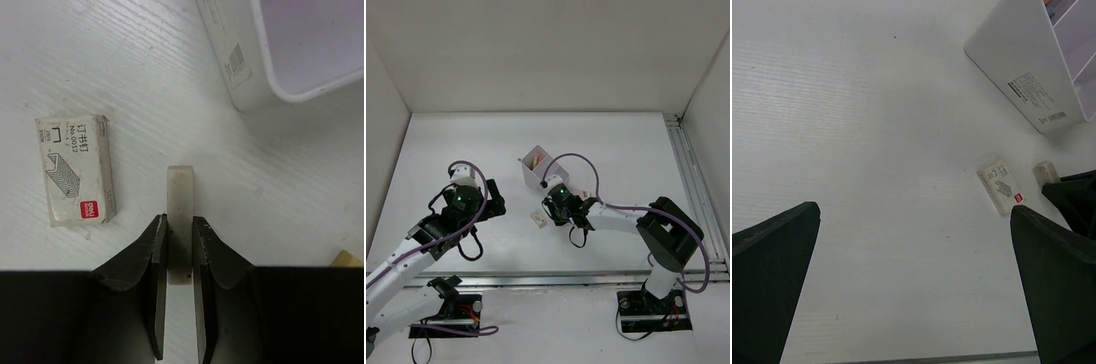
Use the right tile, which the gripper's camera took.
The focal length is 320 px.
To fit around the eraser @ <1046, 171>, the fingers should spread 2.4 centimeters.
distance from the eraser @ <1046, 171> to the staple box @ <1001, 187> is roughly 5.6 centimeters
